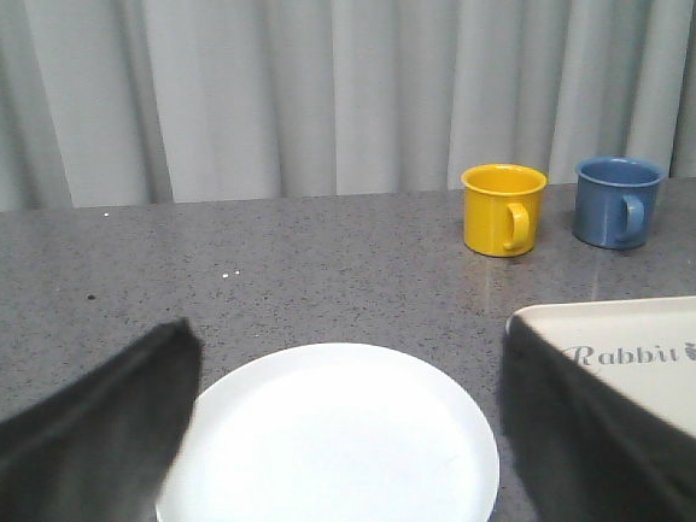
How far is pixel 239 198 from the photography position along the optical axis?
73.2 centimetres

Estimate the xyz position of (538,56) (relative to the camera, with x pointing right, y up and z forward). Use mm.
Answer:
(218, 235, 670)

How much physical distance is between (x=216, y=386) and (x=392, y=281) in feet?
0.665

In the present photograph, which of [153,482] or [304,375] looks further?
[304,375]

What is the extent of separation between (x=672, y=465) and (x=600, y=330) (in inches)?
16.21

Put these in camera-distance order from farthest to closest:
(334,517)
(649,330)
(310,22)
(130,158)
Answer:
1. (130,158)
2. (310,22)
3. (649,330)
4. (334,517)

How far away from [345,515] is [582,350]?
0.705 ft

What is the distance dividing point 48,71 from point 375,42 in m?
0.359

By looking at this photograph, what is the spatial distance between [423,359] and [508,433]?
13.11 inches

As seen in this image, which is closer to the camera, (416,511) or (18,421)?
(18,421)

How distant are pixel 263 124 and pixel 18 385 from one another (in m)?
0.381

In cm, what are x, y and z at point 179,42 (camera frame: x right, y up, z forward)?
(-18.3, 23.7, 63.7)

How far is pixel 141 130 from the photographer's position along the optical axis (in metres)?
0.704

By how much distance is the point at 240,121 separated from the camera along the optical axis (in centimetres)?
68.2

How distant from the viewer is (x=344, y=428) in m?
0.379

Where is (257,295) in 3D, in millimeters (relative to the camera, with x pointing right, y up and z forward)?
(-80, -31, 527)

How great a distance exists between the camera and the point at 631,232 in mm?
550

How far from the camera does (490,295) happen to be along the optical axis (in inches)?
20.08

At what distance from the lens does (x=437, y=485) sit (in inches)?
13.30

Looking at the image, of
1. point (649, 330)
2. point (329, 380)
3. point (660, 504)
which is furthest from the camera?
point (649, 330)

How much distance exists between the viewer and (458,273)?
1.798 ft

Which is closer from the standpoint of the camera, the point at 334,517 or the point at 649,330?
the point at 334,517

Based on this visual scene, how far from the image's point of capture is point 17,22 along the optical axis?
25.00 inches
